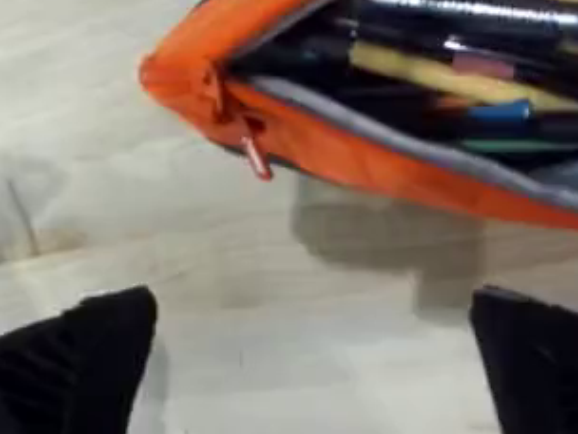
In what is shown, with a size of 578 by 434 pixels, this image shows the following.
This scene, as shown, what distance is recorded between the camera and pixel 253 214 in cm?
34.4

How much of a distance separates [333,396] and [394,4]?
19.3 centimetres

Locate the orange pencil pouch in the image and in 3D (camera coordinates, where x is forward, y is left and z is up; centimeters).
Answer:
[491, 78], at (25.3, -7.3, 5.0)

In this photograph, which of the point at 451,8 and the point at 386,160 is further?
the point at 451,8

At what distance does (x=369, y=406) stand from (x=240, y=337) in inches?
2.96

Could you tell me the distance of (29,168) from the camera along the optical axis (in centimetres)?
38.7

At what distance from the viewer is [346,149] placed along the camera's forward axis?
0.750 feet

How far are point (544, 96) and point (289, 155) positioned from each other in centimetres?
9.3

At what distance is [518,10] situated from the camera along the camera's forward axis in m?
0.242

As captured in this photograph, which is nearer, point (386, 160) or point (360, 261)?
point (386, 160)

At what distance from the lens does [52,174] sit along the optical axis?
0.383 metres

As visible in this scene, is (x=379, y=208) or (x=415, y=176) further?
(x=379, y=208)

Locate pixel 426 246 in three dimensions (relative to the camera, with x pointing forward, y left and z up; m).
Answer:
(0.315, -0.063, -0.014)

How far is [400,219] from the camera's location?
31.7 centimetres

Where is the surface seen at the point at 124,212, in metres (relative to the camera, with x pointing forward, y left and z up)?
(0.371, 0.087, 0.002)

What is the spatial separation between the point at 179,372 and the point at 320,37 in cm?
20.7

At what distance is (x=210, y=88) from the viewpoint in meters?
0.227

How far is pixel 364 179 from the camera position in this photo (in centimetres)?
24.9
